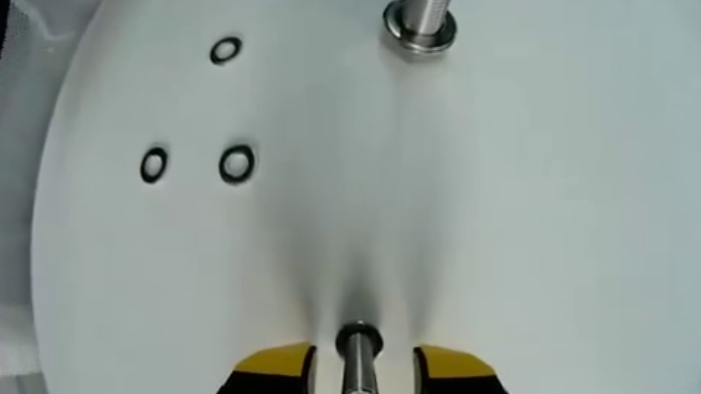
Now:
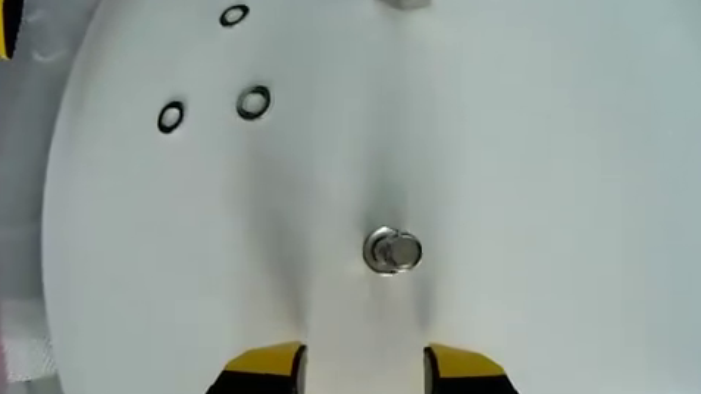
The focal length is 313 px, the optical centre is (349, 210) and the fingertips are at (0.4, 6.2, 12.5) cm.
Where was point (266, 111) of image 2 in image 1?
[250, 174]
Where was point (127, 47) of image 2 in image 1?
[117, 71]
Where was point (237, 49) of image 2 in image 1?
[226, 93]
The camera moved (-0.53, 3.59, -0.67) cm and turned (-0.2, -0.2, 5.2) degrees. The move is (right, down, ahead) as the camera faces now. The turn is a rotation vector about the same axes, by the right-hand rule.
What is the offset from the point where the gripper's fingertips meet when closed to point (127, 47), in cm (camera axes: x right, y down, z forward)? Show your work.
Match in image 1: (117, 71)
Lens distortion: too large to triangulate
Depth ≈ 15.6 cm
Right of the camera ≈ -15.6 cm
Down from the camera ≈ -11.5 cm
Offset = (right, down, depth) - fingertips = (-15.6, -11.5, 15.6) - (0.4, 6.2, 12.5) = (-16.0, -17.7, 3.1) cm
Would the fingertips close on that exact spot? no
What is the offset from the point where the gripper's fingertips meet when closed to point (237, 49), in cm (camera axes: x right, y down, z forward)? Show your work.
Match in image 1: (226, 93)
Lens distortion: too large to triangulate
Depth ≈ 14.9 cm
Right of the camera ≈ -6.2 cm
Down from the camera ≈ -9.0 cm
Offset = (right, down, depth) - fingertips = (-6.2, -9.0, 14.9) - (0.4, 6.2, 12.5) = (-6.6, -15.2, 2.4) cm
Would the fingertips close on that exact spot? no
